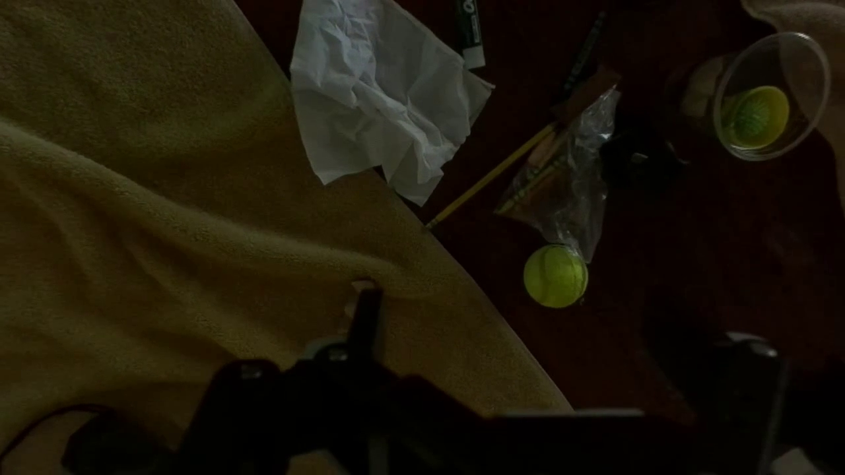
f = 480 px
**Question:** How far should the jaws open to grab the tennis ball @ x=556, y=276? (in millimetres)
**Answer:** Just about 62 millimetres.

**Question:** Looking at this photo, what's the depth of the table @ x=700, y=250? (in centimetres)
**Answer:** Close to 54.4 centimetres.

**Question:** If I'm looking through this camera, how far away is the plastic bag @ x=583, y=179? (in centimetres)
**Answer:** It's roughly 43.1 centimetres from the lens.

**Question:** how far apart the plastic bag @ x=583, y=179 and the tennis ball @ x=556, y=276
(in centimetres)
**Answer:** Estimated: 9.7 centimetres.

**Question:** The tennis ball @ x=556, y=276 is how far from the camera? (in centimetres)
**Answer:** Roughly 46.5 centimetres from the viewpoint.

